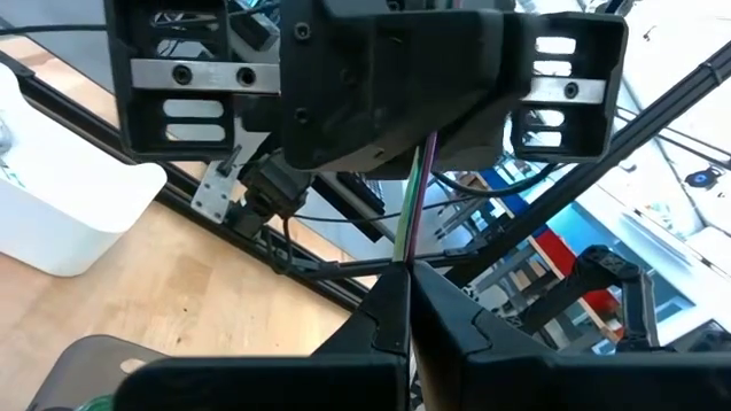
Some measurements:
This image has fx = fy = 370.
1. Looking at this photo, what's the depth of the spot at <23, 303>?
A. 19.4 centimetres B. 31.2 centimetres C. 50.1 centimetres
B.
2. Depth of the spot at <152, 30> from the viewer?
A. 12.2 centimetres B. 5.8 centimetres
A.
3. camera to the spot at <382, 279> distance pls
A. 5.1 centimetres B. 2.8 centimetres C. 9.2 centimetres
C.
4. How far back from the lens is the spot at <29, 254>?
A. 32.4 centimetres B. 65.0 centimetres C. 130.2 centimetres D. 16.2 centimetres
A.
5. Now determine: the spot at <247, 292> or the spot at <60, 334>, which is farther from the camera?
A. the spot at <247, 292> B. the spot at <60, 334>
A.
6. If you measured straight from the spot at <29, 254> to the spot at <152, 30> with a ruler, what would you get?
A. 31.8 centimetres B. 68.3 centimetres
A.
